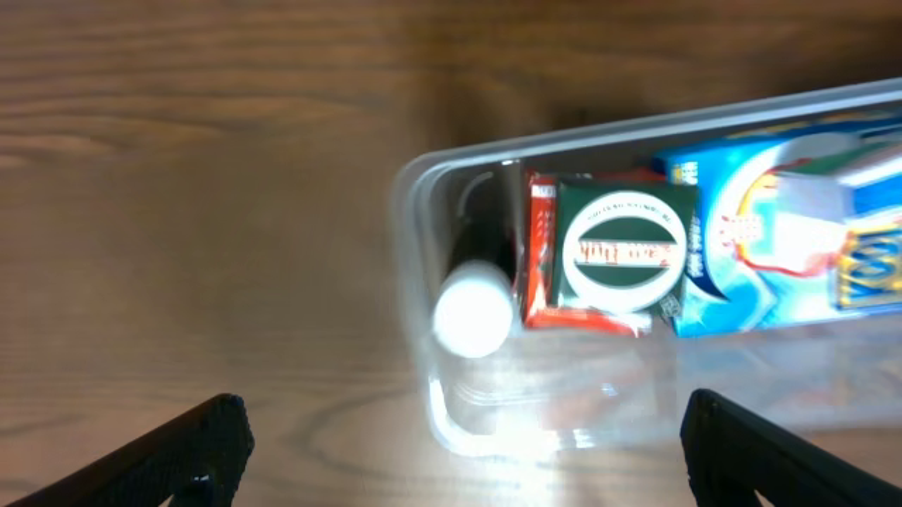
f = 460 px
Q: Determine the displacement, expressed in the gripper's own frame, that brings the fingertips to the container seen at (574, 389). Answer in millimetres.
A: It's 78 millimetres right, 139 millimetres down and 159 millimetres forward.
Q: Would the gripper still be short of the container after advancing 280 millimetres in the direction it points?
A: nope
